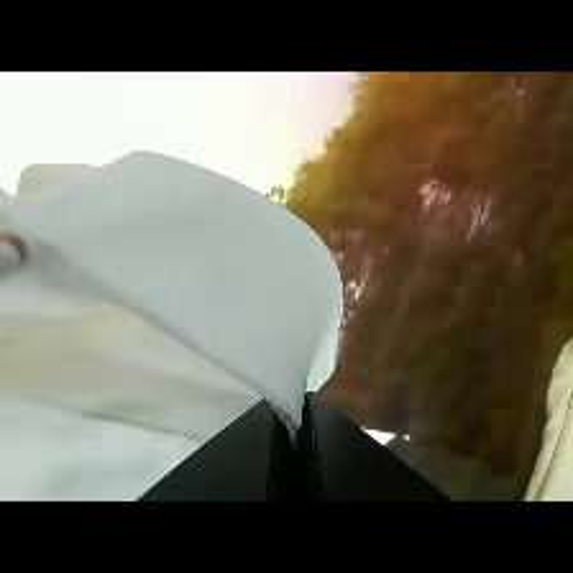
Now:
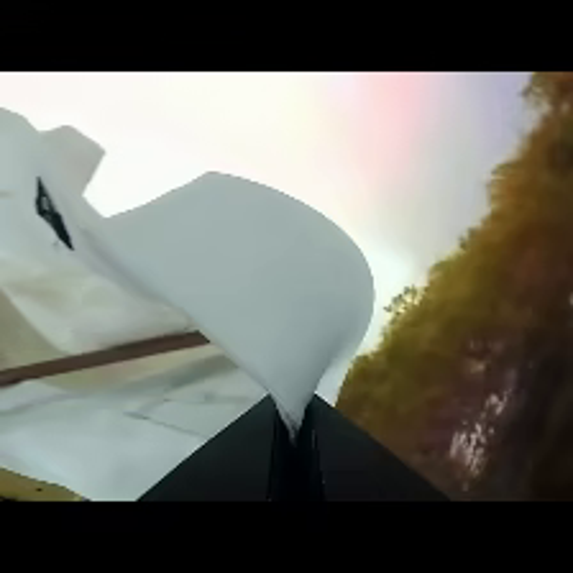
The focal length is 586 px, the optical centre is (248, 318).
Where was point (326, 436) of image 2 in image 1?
on the gripper
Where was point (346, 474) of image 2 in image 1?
on the gripper
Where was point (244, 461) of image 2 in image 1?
on the gripper
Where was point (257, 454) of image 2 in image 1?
on the gripper
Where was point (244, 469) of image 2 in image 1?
on the gripper
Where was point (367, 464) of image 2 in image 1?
on the gripper
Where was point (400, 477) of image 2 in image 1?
on the gripper
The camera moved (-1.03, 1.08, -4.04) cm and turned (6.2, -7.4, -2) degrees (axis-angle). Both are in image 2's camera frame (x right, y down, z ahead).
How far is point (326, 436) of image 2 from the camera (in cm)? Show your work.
Match in image 1: it moves with the camera, so can't triangulate
Depth ~ 13.9 cm
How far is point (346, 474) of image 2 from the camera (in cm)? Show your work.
Match in image 1: it moves with the camera, so can't triangulate
Depth ~ 11.8 cm
